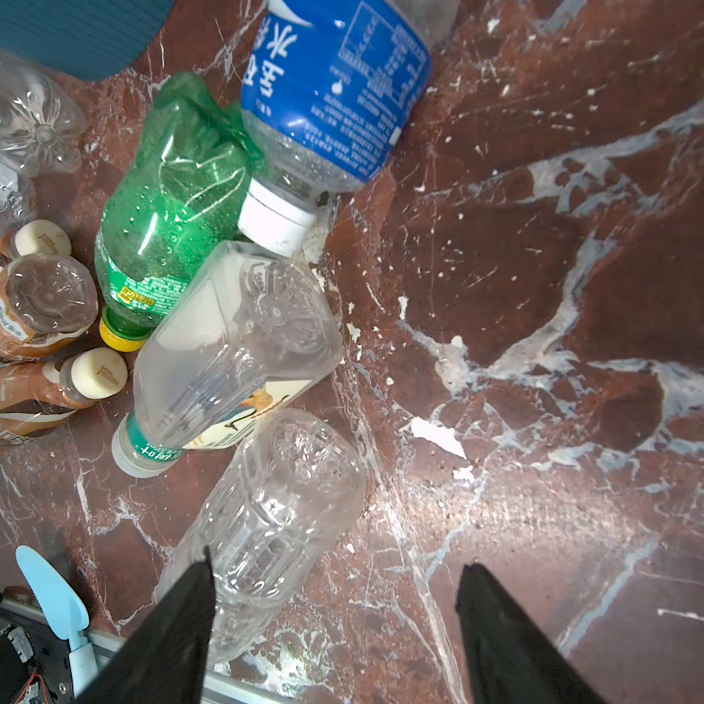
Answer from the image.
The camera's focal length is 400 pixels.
<question>Suppose someone stood far beyond both objects, looking straight back toward the camera. Which would be nearer to them, the brown bottle at (15, 404) or the green bottle at (172, 211)?</question>
<answer>the brown bottle</answer>
<question>If this image were spun half a turn, would the gripper appear right of the green bottle at (172, 211)?</question>
<answer>no</answer>
<question>Using a camera frame where z increases straight out from the lens, is the z value of the green bottle at (172, 211) smaller than that of the brown bottle at (15, 404)?</question>
<answer>yes</answer>
<question>Does a leftward nudge carry the green bottle at (172, 211) toward the centre or away from the centre of the image?</question>
<answer>away from the centre</answer>
